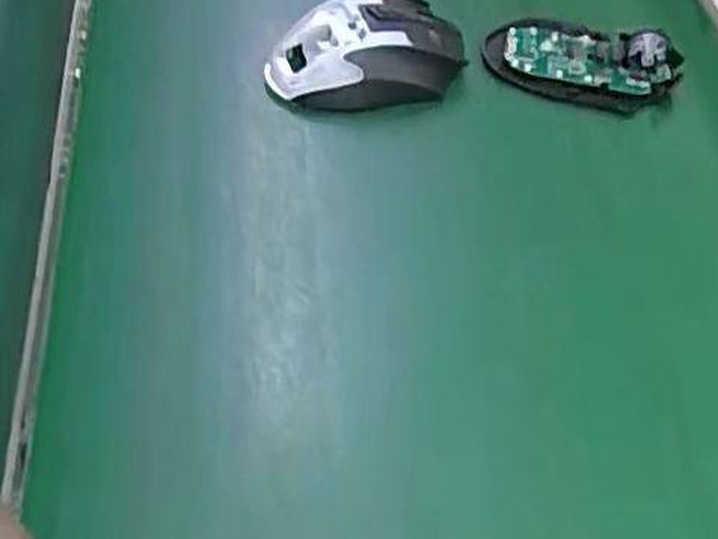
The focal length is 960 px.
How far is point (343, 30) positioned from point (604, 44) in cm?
16.2

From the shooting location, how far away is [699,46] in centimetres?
60.3

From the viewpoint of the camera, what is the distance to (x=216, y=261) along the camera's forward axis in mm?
471

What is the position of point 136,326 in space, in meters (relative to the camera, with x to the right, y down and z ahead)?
(-0.107, 0.027, 0.470)

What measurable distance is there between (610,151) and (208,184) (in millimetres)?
227

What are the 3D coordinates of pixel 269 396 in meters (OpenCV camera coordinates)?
(-0.039, 0.055, 0.424)

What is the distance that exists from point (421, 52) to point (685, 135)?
6.36 inches

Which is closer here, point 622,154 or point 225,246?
point 225,246

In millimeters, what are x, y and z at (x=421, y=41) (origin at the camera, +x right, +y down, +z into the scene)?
(36, -129, 534)

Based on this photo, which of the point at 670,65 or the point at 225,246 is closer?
the point at 225,246

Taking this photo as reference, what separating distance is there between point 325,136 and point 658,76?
205 mm

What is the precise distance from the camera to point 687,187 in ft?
1.772

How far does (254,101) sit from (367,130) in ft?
0.226

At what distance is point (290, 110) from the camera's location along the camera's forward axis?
0.539m

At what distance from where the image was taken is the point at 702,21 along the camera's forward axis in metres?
0.626

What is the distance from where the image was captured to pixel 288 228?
48.0 cm

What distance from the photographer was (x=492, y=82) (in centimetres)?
55.5

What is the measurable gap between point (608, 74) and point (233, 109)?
0.733 ft

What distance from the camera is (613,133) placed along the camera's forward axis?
0.541 m

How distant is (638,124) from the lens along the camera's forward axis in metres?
0.547
